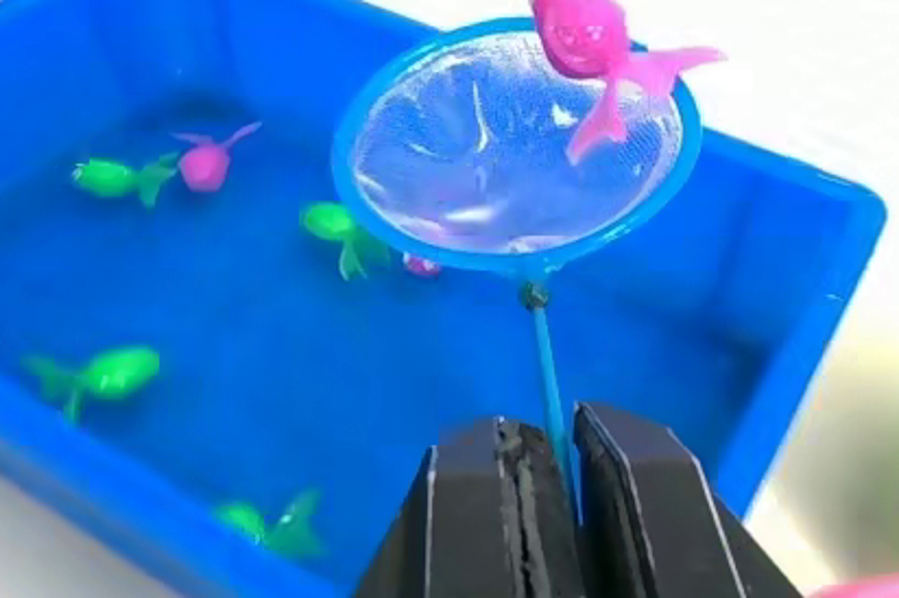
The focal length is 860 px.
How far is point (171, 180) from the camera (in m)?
0.341
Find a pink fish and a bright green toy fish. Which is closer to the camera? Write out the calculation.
Pink fish: pixel (579, 18), depth ≈ 17.4 cm
Bright green toy fish: pixel (118, 372), depth ≈ 27.1 cm
Comparison: 17.4 < 27.1
Answer: pink fish
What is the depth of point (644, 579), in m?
0.064
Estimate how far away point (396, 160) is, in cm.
17.5
